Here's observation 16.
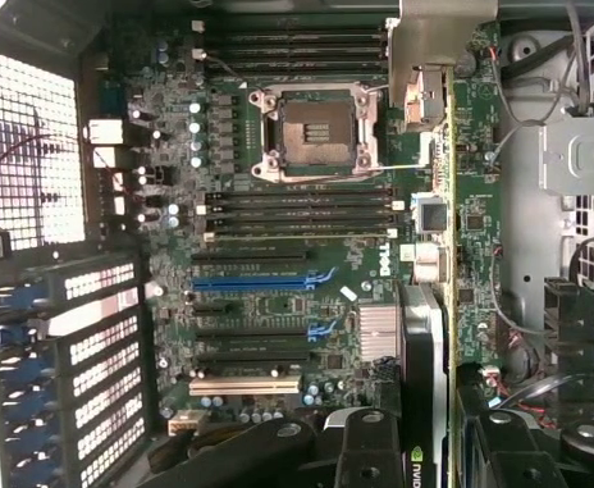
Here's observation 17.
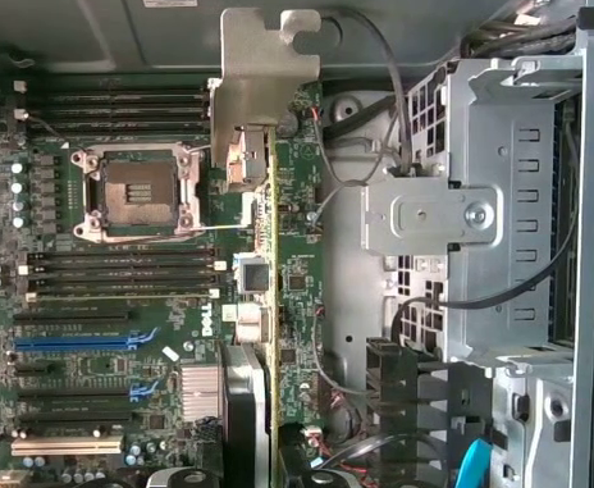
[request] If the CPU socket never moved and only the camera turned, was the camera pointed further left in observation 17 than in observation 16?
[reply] no
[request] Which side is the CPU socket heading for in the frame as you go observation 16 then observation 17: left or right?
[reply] left
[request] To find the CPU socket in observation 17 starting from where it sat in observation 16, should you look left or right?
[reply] left
